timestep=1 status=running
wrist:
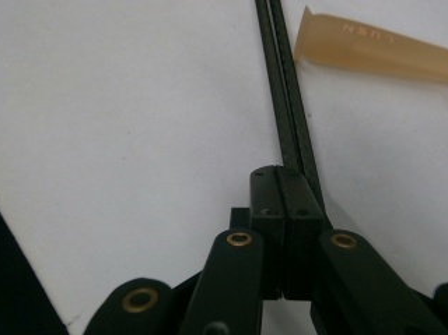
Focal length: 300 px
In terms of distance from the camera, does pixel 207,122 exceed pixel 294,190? Yes
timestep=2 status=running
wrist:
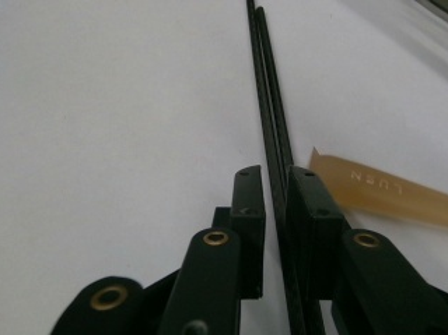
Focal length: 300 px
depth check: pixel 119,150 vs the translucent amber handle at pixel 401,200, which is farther Pixel 119,150
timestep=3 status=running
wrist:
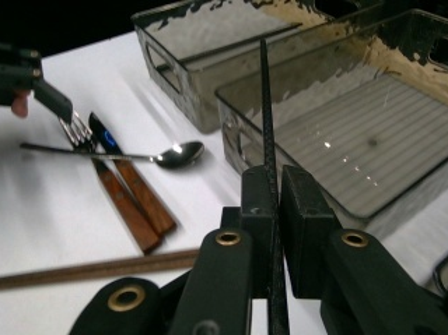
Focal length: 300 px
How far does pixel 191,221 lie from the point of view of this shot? 25.4 cm
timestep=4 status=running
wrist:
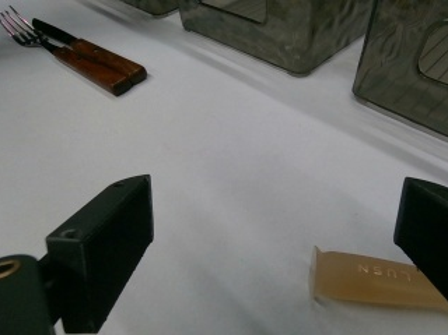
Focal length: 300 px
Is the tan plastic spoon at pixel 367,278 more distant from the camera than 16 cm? No
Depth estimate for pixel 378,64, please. 17.5 cm
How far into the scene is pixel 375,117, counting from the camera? 18.9 cm
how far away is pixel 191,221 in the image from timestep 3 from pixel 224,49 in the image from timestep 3 28.0 cm
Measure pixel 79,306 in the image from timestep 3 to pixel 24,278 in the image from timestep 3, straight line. 5.1 cm
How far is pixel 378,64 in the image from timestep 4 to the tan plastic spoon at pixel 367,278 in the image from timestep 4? 12.7 cm
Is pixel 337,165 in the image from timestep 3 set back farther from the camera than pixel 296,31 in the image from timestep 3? No
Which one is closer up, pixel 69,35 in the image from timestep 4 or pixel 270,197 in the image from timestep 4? Pixel 270,197 in the image from timestep 4
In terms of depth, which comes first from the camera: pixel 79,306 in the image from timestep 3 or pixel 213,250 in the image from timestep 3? Pixel 213,250 in the image from timestep 3
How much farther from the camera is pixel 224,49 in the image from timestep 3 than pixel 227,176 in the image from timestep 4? 26.2 cm
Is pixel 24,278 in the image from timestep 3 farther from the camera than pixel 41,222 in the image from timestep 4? Yes
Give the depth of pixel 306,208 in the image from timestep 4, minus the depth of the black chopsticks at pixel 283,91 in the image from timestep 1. 2.7 cm
